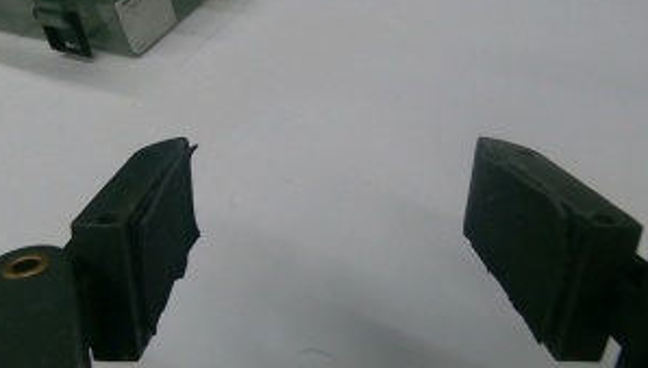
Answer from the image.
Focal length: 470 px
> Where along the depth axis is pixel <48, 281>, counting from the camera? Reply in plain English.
About 61 mm.
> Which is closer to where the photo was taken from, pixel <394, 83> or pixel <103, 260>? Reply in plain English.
Pixel <103, 260> is nearer.
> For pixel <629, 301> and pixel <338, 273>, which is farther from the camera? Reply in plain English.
That would be pixel <338, 273>.
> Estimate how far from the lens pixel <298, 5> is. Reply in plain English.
Somewhere near 255 mm.
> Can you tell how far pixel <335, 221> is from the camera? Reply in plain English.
Maybe 157 mm.
